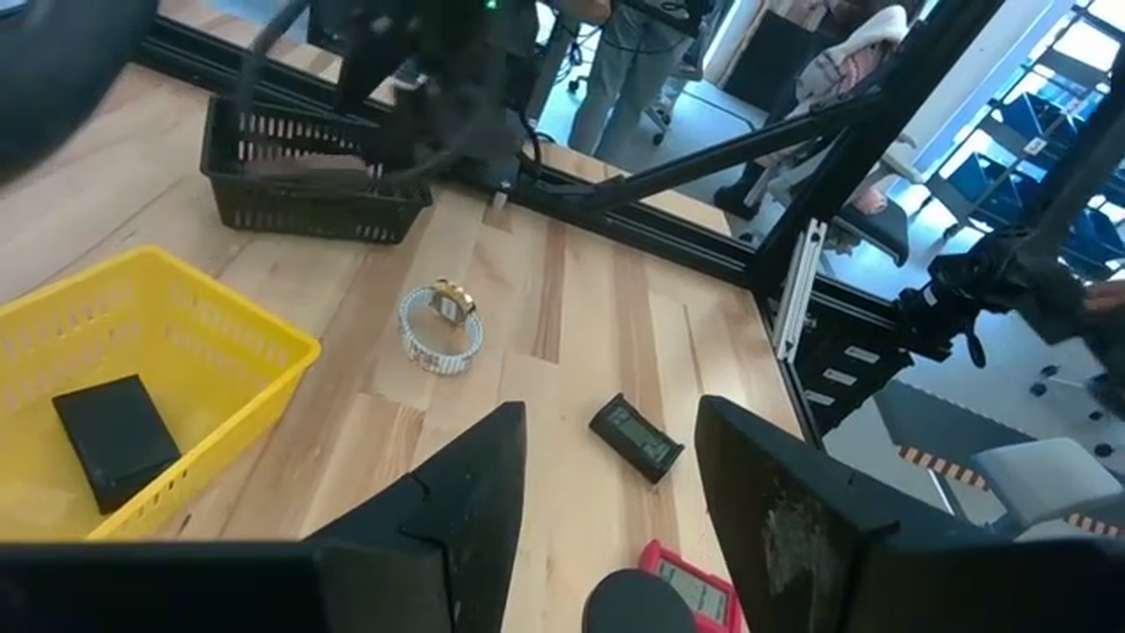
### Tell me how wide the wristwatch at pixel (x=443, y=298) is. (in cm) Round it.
6 centimeters

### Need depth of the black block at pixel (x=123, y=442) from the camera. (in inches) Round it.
10 inches

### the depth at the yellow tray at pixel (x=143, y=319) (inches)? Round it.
12 inches

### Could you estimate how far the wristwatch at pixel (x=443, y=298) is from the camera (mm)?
411 millimeters

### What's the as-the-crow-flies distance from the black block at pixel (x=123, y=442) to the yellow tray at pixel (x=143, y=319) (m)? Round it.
0.08 meters

